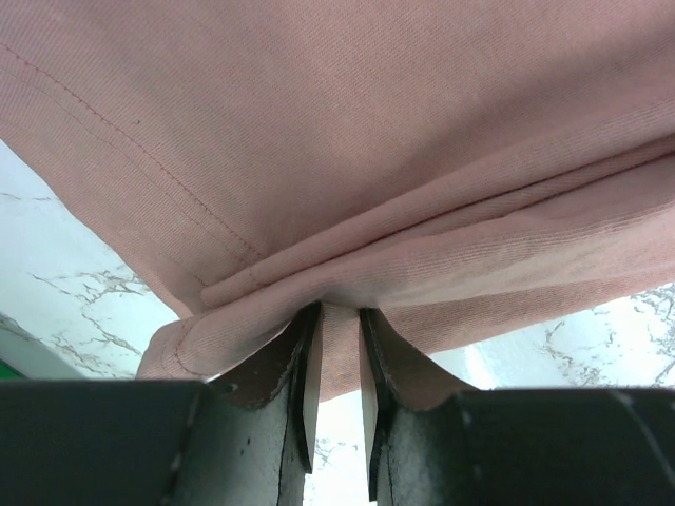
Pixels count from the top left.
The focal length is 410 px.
Along the viewing direction, how far away is the pink cloth located at x=338, y=348 (m)? A rough figure will do.
Answer: Roughly 0.15 metres
Depth estimate for the spot at pixel x=248, y=67, please. Answer in m. A rough figure will do.
Answer: Roughly 0.11 metres
Of the spot at pixel x=104, y=298 and the spot at pixel x=311, y=317, which one is farther from the camera?
Answer: The spot at pixel x=104, y=298
From where this photo was taken, how far away is the spot at pixel x=288, y=419 (m)? A rough figure will do.
Answer: Roughly 0.08 metres
How far is the pink cloth located at x=338, y=348 to the spot at pixel x=173, y=227 (m)? A rough figure will do.
Answer: Roughly 0.07 metres
